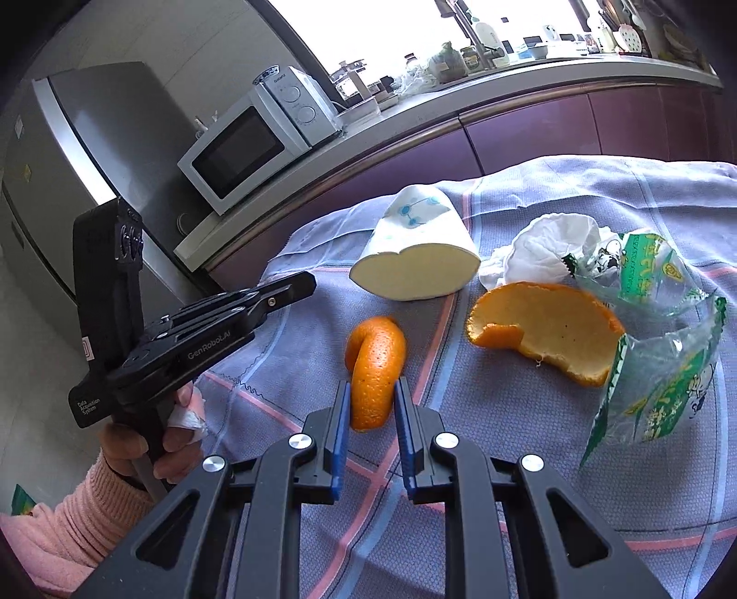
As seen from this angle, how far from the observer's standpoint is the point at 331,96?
0.764 meters

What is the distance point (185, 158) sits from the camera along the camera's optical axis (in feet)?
1.997

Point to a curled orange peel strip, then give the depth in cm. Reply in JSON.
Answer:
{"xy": [376, 363], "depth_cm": 12.5}

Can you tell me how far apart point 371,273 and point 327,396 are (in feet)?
0.277

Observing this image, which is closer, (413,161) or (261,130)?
(413,161)

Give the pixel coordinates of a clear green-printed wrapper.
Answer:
(663, 349)

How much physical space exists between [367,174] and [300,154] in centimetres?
26.1

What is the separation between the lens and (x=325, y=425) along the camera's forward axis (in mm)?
88

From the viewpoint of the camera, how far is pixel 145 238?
54.0 centimetres

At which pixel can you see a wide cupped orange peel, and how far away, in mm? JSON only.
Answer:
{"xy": [544, 322], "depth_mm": 114}

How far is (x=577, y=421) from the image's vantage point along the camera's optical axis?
92mm

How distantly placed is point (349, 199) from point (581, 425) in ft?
1.827

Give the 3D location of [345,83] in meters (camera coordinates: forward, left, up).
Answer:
(0.702, 0.084, 0.787)

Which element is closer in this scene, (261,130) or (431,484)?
(431,484)

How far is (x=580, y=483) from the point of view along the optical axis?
75mm

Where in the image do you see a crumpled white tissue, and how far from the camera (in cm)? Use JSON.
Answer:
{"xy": [544, 254], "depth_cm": 11.5}

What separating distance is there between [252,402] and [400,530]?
15.7 centimetres

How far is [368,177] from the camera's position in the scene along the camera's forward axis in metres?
0.512

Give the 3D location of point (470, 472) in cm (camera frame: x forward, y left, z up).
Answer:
(6.1, -2.5, -3.9)

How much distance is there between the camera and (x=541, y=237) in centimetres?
11.4

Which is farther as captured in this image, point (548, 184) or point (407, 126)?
point (407, 126)

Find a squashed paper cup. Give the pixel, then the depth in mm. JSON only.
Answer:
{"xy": [414, 257], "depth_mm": 164}
